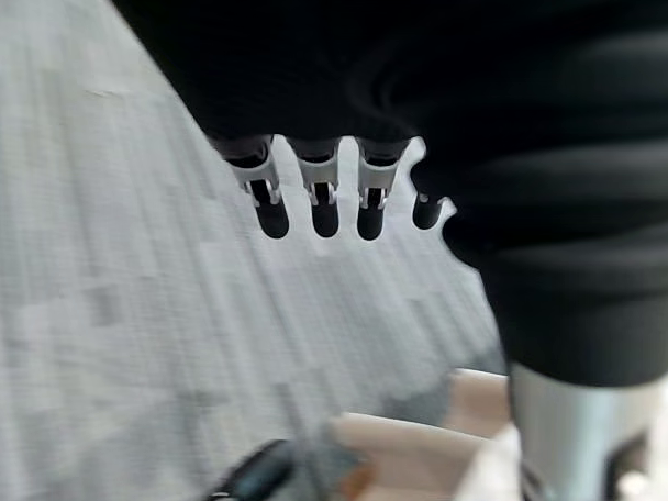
1. How far is pixel (522, 402) located from pixel (446, 238)? [mm]
Around 52 mm.
2. What's the z-distance of pixel (586, 469) from the camera? [mm]
Around 84 mm.
3. what depth is pixel (37, 230) at
[mm]
Around 604 mm.
4. Are the camera and pixel (62, 442) separated by more than 400 mm?
Yes.
5. Camera-to-pixel (446, 238) range? [mm]
Around 78 mm.
